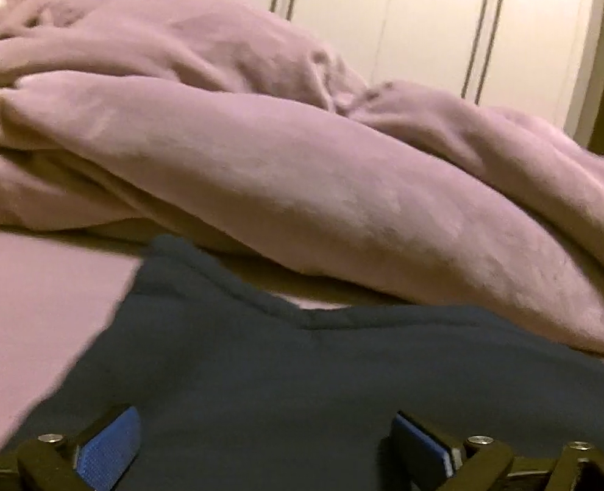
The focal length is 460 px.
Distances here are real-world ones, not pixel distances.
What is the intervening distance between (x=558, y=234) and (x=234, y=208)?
26.0 centimetres

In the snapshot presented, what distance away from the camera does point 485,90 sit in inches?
63.53

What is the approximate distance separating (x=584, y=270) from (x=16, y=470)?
39.2 cm

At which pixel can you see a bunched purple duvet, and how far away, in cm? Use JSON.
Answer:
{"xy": [322, 159], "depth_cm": 31.6}

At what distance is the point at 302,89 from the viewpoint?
1.358 feet

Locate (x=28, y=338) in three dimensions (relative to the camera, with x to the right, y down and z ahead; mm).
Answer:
(-154, 49, 219)

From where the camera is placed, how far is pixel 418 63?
1621mm

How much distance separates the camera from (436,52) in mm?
1594

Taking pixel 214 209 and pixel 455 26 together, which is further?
pixel 455 26

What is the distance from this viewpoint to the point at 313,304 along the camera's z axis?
31.9cm

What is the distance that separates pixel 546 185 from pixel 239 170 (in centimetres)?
24.3

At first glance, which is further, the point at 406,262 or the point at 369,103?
the point at 369,103

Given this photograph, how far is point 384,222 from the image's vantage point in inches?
12.18

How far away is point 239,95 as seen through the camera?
0.35m

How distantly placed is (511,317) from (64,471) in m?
0.32

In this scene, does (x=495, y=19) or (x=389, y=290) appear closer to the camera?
(x=389, y=290)

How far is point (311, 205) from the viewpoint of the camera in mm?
307

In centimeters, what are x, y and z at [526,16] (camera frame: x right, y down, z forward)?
(89.9, -92.8, 147.5)

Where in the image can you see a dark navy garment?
(322,378)
